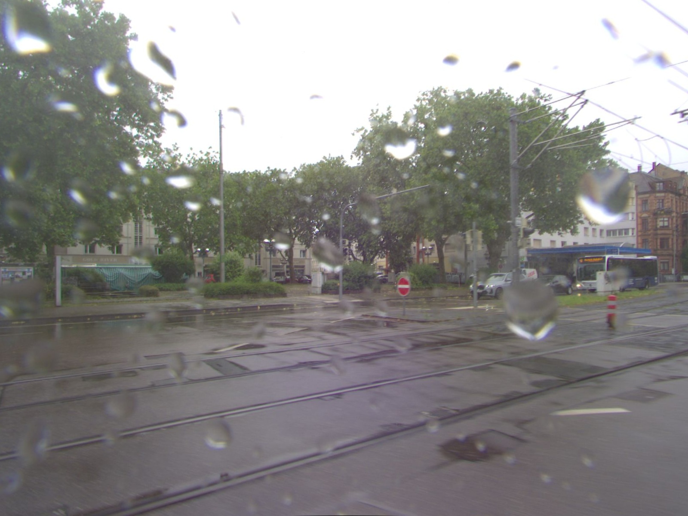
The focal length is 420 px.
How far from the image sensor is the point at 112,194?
25407 mm

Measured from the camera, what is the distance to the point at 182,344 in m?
8.85

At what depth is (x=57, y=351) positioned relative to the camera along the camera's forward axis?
321 inches

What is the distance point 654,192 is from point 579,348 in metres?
86.8

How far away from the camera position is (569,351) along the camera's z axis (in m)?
7.93

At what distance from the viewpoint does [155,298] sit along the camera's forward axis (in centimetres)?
2628

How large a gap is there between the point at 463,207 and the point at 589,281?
13737mm

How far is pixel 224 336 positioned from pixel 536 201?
3781 cm

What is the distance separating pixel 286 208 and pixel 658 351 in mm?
60006

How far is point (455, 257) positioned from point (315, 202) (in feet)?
86.9

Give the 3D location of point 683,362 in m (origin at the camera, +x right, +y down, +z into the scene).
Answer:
(5.48, 1.62, 6.80)

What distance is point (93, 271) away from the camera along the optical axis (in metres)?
37.5

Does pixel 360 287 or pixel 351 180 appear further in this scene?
pixel 351 180

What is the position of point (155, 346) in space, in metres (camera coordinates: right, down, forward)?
(-3.87, 1.75, 8.65)

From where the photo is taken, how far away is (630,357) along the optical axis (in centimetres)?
714

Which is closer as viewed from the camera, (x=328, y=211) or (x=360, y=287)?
(x=360, y=287)

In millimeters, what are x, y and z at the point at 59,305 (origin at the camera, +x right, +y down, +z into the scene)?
(-13653, 2199, 20194)

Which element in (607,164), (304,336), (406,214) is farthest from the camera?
(406,214)

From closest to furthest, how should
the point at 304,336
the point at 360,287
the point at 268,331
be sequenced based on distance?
1. the point at 304,336
2. the point at 268,331
3. the point at 360,287

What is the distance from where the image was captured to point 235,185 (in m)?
51.8

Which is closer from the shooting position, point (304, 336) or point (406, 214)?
point (304, 336)

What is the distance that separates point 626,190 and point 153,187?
80.8 m

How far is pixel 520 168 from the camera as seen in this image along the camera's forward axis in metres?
16.2
